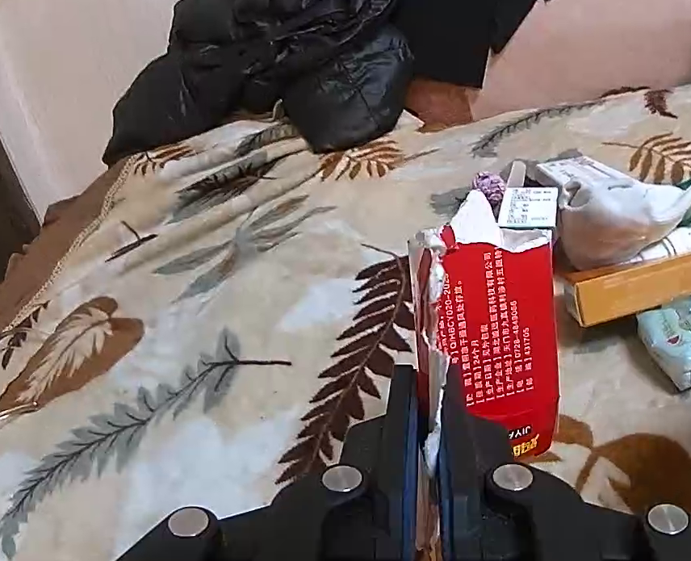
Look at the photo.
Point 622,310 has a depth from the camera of 9.0 inches.
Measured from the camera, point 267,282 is 13.5 inches away.
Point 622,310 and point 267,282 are 9.0 inches apart.
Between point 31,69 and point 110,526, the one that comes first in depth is point 110,526.
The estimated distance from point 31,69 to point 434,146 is 37.4 inches.
